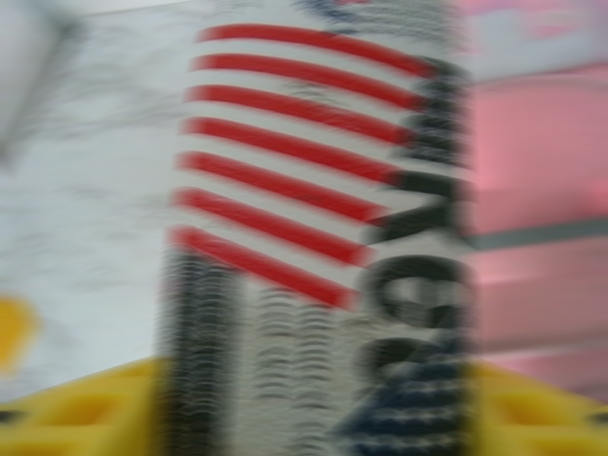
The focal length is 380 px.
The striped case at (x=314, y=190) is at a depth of 2.7 inches.
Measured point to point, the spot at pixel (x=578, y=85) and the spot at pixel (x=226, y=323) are 9.4 inches apart.
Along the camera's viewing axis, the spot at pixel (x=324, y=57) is 2.9 inches out.
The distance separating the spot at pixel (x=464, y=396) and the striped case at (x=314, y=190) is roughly 1.7 inches.
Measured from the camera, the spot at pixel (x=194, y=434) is 2.6 inches away.
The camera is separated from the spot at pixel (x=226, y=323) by 2.7 inches.
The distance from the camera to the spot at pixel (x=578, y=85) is 8.2 inches.
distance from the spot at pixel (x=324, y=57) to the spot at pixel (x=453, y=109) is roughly 1.1 inches
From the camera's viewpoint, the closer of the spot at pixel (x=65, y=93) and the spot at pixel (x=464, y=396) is the spot at pixel (x=464, y=396).
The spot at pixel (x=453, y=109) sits 2.9 inches from the camera.
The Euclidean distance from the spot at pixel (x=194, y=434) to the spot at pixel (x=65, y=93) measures 26.8 inches.
